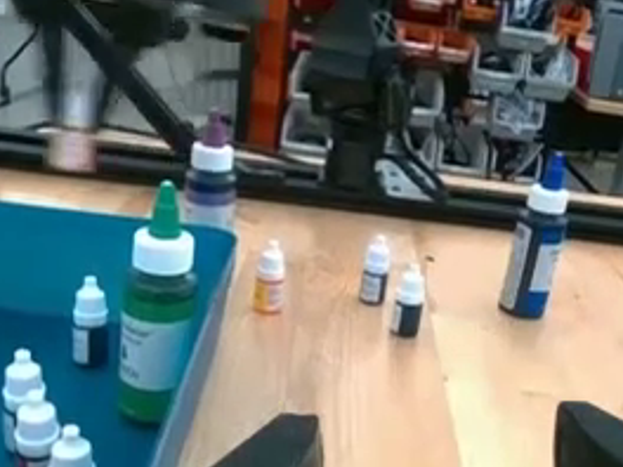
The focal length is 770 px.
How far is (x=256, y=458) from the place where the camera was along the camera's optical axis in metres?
0.08

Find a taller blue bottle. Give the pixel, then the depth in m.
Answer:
(536, 248), 0.524 m

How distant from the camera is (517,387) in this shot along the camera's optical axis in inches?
17.68

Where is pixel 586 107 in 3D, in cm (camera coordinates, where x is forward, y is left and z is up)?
(217.9, -79.2, 36.0)

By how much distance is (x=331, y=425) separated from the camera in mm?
392

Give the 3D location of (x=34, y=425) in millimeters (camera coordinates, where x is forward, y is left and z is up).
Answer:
(297, 106, -74)

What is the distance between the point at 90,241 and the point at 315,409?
0.17 meters

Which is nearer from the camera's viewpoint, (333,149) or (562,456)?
(562,456)

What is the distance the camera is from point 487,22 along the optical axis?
7.308 ft

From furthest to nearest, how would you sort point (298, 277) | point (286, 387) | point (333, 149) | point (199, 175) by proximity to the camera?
point (333, 149) → point (298, 277) → point (199, 175) → point (286, 387)

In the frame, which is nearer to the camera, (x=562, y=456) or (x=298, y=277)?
(x=562, y=456)

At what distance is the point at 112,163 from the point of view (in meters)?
0.74

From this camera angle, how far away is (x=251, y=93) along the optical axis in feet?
8.79

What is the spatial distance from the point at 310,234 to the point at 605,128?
2406mm

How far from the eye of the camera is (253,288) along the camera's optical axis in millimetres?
543

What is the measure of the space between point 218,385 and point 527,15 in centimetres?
199.7

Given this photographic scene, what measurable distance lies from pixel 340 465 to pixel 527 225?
0.805 feet

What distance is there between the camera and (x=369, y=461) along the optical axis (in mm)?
366
